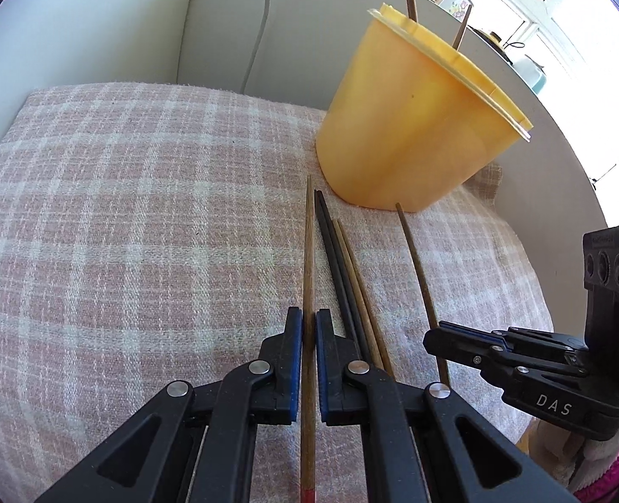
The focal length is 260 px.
[request] Estimate the distance between the camera and the plaid cloth at (135,236). (Unit: cm) A rough figure will do.
[reply] 12
[request] Estimate the distance between the camera and the spot at (252,220). (Unit: cm) A rough figure will do.
[reply] 15
[request] Estimate the distance between the camera and the spot at (497,209). (Unit: cm) A rough figure will do.
[reply] 31
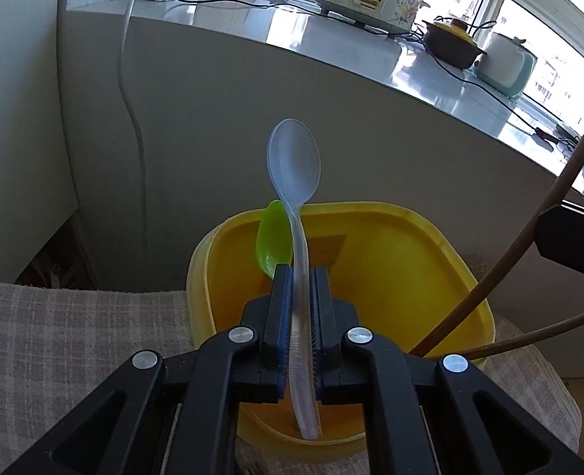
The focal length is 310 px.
[request] Estimate the distance between the camera and the yellow tub at (399,221). (Unit: cm) A rough figure will do.
[reply] 18
[request] Estimate the distance between the camera and the spot at (475,228). (Unit: cm) A rough figure will do.
[reply] 25
[request] Estimate the distance between the camera and the spot at (352,133). (Unit: cm) A rough figure will do.
[reply] 23
